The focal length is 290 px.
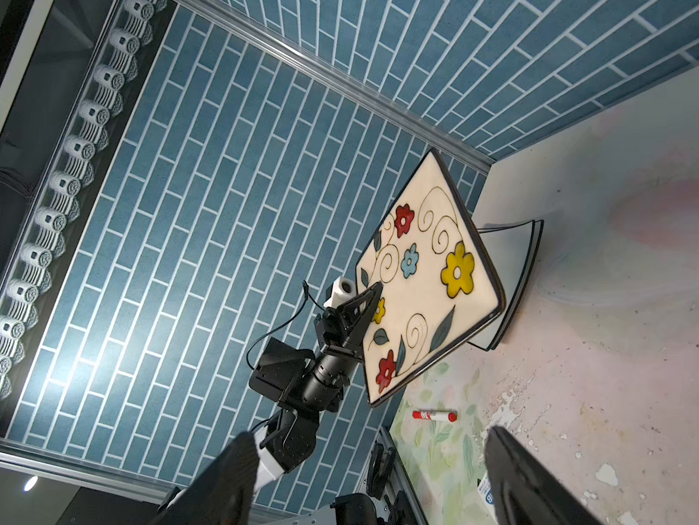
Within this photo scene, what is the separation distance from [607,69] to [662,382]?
425mm

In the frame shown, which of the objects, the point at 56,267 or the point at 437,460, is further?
the point at 56,267

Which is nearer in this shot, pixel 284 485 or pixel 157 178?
pixel 157 178

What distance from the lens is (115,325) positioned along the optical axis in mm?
712

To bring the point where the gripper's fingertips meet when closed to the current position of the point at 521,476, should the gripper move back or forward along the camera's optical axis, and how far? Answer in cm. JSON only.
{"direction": "back", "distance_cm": 2.8}

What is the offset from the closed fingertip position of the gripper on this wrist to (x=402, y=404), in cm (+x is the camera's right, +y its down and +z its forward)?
(13.5, 29.0, 65.1)

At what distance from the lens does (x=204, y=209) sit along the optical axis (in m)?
0.730

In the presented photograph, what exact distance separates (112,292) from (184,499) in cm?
81.6

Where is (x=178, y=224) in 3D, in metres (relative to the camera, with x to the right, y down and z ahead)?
(-0.400, -0.081, 0.724)

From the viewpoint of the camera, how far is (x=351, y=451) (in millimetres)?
792

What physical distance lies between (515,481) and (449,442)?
537 millimetres

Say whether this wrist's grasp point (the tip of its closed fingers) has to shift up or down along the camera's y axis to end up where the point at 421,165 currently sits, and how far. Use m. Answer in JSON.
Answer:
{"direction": "up", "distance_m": 0.154}

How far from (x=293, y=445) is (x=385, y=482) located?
39.1cm

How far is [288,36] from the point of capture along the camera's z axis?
0.711m

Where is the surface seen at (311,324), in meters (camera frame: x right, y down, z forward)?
(-0.095, 0.154, 0.770)

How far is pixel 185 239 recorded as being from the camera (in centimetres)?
72.6

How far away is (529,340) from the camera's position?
0.431 metres

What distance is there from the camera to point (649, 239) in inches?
12.66

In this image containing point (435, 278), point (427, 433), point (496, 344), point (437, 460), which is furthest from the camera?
point (427, 433)

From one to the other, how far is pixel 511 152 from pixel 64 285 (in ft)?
3.557

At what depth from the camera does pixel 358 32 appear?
1.968 feet

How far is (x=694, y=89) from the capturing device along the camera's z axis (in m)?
0.339

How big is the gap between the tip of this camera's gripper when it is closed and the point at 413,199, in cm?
28.0

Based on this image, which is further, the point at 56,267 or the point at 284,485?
the point at 284,485

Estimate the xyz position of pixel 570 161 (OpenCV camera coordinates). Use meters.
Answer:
(0.380, -0.161, 0.491)

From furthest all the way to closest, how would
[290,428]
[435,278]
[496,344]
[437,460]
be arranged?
[437,460], [496,344], [290,428], [435,278]

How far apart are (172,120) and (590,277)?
2.841 ft
